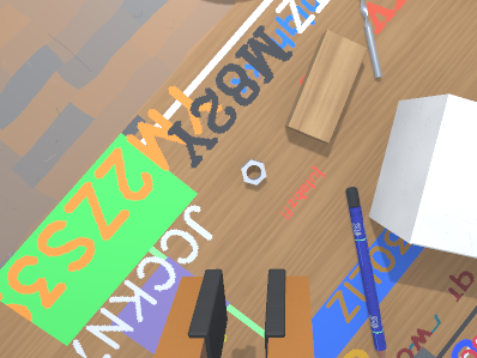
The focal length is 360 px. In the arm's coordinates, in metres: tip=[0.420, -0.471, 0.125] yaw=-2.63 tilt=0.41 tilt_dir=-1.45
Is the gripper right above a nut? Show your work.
Nut: pixel (257, 179)
Where the gripper would land: (238, 214)
Offset right in the picture ≈ 0.011 m
Offset up in the picture ≈ 0.021 m
Picture right, in the arm's axes = (cos(yaw), sin(yaw)) = (cos(-2.63), sin(-2.63)) = (-0.872, -0.490)
Picture up, in the arm's axes = (-sin(yaw), cos(yaw)) = (0.490, -0.872)
Move = offset right × picture right + offset up × picture up = 0.011 × (-0.872, -0.490) + 0.021 × (0.490, -0.872) = (0.001, -0.024) m
Target = tip + move = (0.420, -0.471) + (0.001, -0.024) = (0.421, -0.495) m
Distance to move = √(0.001² + (-0.024)²) = 0.024 m
Lined up (within 0.02 m)? 0.024 ≥ 0.02, so no
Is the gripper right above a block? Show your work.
Block: pixel (326, 86)
Where the gripper would land: (238, 214)
Offset right in the picture ≈ 0.049 m
Offset up in the picture ≈ 0.072 m
Picture right, in the arm's axes = (cos(yaw), sin(yaw)) = (cos(-2.63), sin(-2.63)) = (-0.872, -0.490)
Picture up, in the arm's axes = (-sin(yaw), cos(yaw)) = (0.490, -0.872)
Move = offset right × picture right + offset up × picture up = 0.049 × (-0.872, -0.490) + 0.072 × (0.490, -0.872) = (-0.007, -0.087) m
Target = tip + move = (0.420, -0.471) + (-0.007, -0.087) = (0.413, -0.558) m
Distance to move = √((-0.007)² + (-0.087)²) = 0.087 m
Lined up (within 0.02 m)? 0.087 ≥ 0.02, so no
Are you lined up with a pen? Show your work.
Pen: pixel (366, 271)
Where the gripper would land: (238, 214)
Offset right in the picture ≈ 0.075 m
Offset up in the picture ≈ -0.035 m
Picture right, in the arm's axes = (cos(yaw), sin(yaw)) = (cos(-2.63), sin(-2.63)) = (-0.872, -0.490)
Picture up, in the arm's axes = (-sin(yaw), cos(yaw)) = (0.490, -0.872)
Move = offset right × picture right + offset up × picture up = 0.075 × (-0.872, -0.490) + (-0.035) × (0.490, -0.872) = (-0.083, -0.006) m
Target = tip + move = (0.420, -0.471) + (-0.083, -0.006) = (0.337, -0.477) m
Distance to move = √((-0.083)² + (-0.006)²) = 0.083 m
Lined up (within 0.02 m)? 0.083 ≥ 0.02, so no
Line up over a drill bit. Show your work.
Drill bit: pixel (367, 24)
Where the gripper would land: (238, 214)
Offset right in the picture ≈ 0.077 m
Offset up in the picture ≈ 0.110 m
Picture right, in the arm's axes = (cos(yaw), sin(yaw)) = (cos(-2.63), sin(-2.63)) = (-0.872, -0.490)
Picture up, in the arm's axes = (-sin(yaw), cos(yaw)) = (0.490, -0.872)
Move = offset right × picture right + offset up × picture up = 0.077 × (-0.872, -0.490) + 0.110 × (0.490, -0.872) = (-0.013, -0.134) m
Target = tip + move = (0.420, -0.471) + (-0.013, -0.134) = (0.407, -0.605) m
Distance to move = √((-0.013)² + (-0.134)²) = 0.135 m
Lined up to begin with (within 0.02 m)? 0.135 ≥ 0.02, so no
